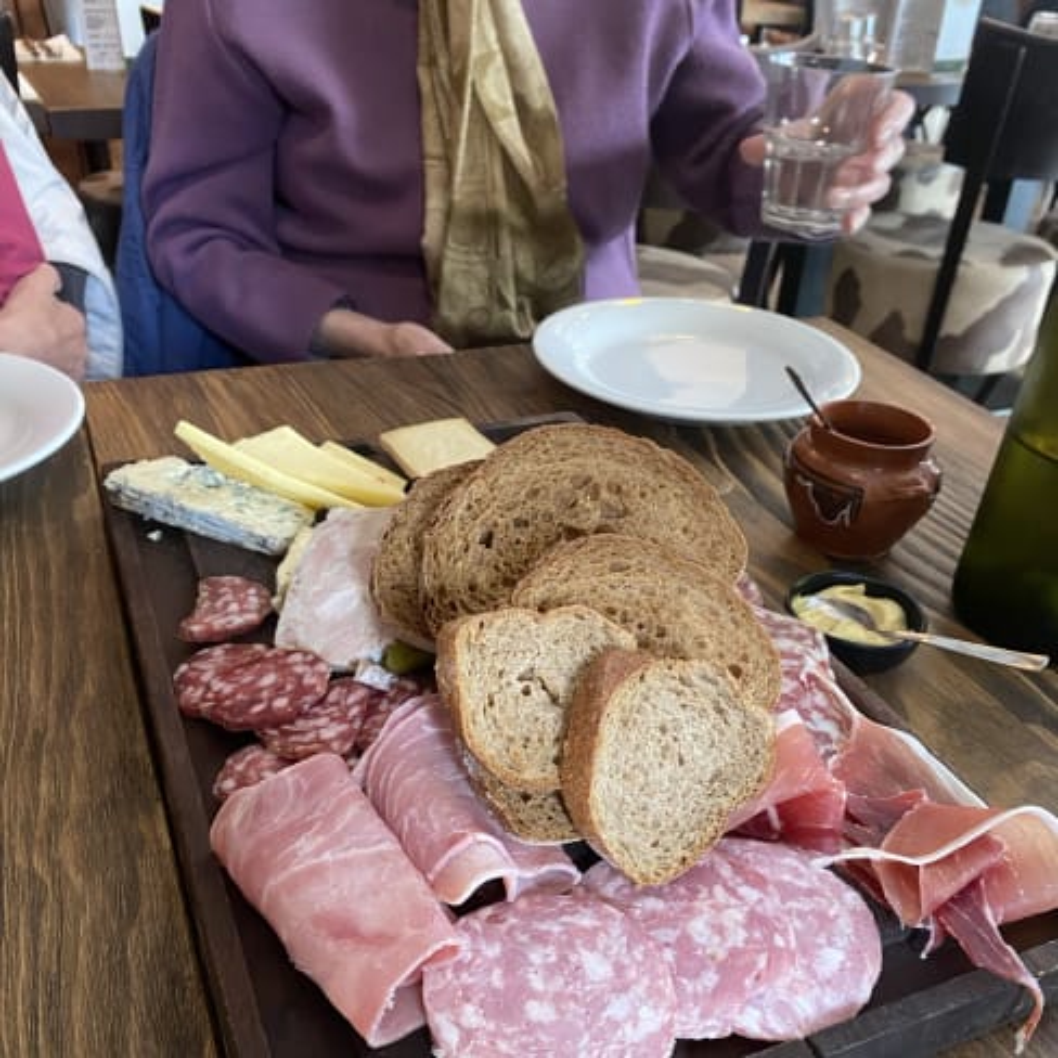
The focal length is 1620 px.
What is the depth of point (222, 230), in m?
1.008
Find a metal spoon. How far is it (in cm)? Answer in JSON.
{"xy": [929, 638], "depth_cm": 68.8}
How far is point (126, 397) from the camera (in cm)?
87.2
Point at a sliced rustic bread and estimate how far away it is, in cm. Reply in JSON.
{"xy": [564, 510], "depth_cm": 67.9}
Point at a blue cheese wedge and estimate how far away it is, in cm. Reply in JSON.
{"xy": [207, 504], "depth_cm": 73.5}
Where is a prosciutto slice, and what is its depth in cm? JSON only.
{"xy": [337, 892], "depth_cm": 54.7}
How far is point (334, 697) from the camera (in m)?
0.649
